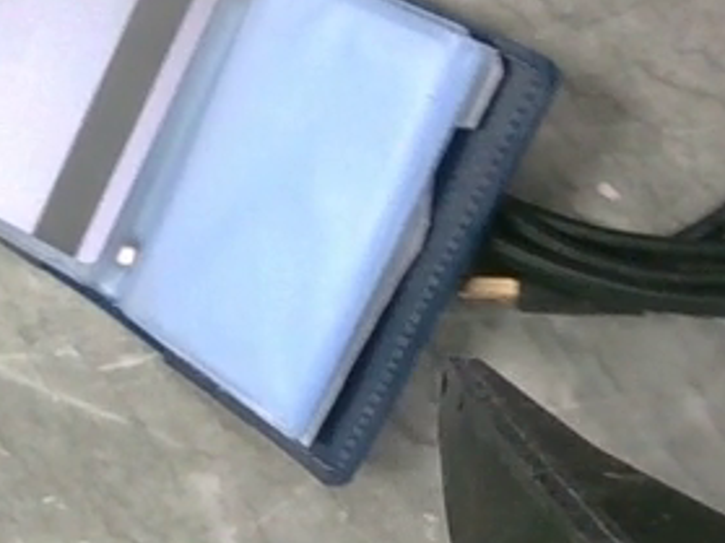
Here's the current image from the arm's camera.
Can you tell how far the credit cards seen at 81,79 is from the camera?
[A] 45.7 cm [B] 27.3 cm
B

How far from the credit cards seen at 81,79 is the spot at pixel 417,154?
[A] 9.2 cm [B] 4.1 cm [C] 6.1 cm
A

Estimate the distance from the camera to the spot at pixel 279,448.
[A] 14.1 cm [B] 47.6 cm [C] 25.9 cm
C

